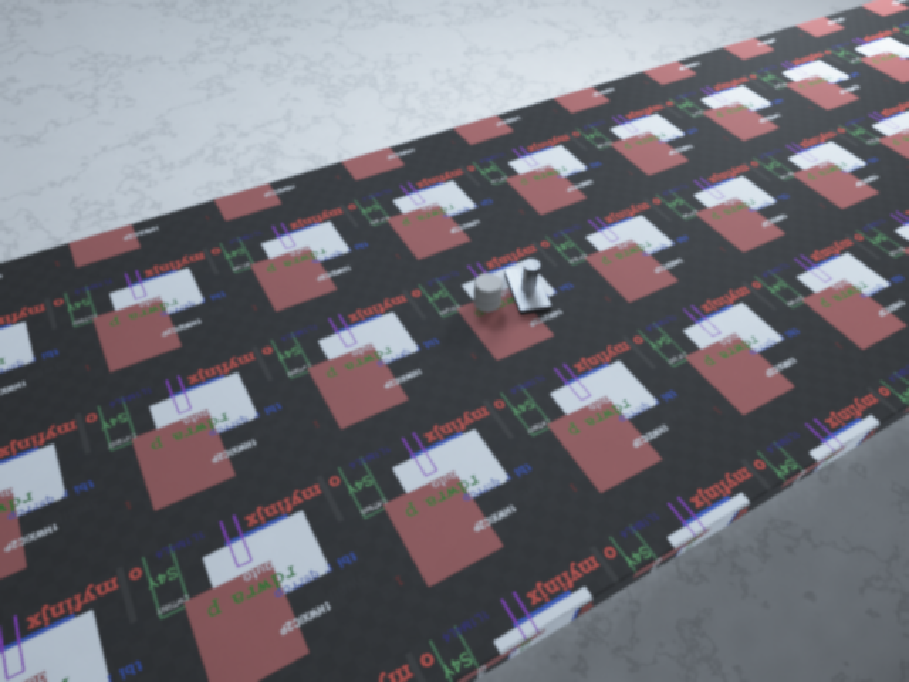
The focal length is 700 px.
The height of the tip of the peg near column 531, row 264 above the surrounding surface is 3 cm.
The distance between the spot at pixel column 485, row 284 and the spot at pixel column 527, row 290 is 5 cm.
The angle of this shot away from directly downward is 41 deg.
